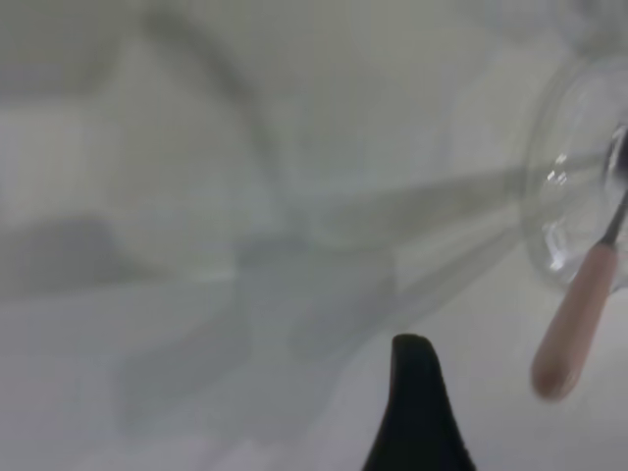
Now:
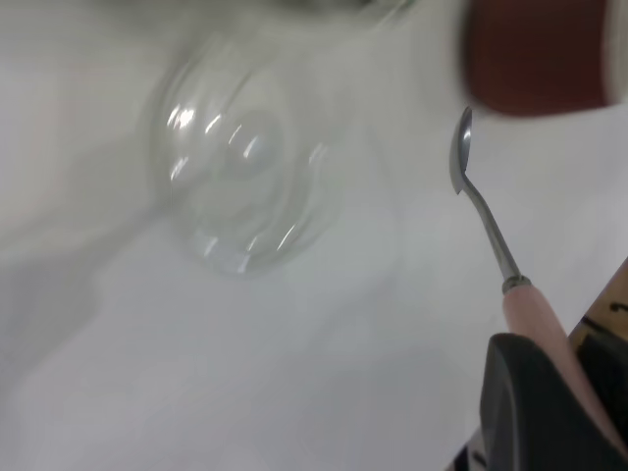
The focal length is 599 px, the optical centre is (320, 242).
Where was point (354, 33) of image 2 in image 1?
out of view
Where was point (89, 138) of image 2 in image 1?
[488, 112]
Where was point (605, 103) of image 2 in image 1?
out of view
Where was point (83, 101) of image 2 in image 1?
[493, 73]
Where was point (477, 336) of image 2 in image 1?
out of view
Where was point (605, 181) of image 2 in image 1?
out of view
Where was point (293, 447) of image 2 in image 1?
out of view
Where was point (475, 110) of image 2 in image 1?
out of view
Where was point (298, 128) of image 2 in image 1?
out of view
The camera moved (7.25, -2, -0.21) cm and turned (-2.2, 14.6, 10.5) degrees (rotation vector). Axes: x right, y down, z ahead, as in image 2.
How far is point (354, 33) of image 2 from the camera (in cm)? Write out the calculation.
In image 1: out of view, so can't triangulate
Depth by eye ≈ 30.6 cm
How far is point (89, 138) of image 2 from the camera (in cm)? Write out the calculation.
In image 1: (488, 112)
Lens distortion: small
With the camera's turn undone = (488, 112) rotated by (2.2, -14.6, -10.5) degrees = (305, 78)
Parallax in x = 305 - 89 = 216 px
Pixels from centre = 305 - 320 = -15 px
Depth = (focal length × move right - pixels from centre × move ahead) / parallax = (599 × 7.25 - (-15) × (-0.21)) / 216 = (4342.75 - 3.15) / 216 = 4339.6 / 216 = 20.1 cm
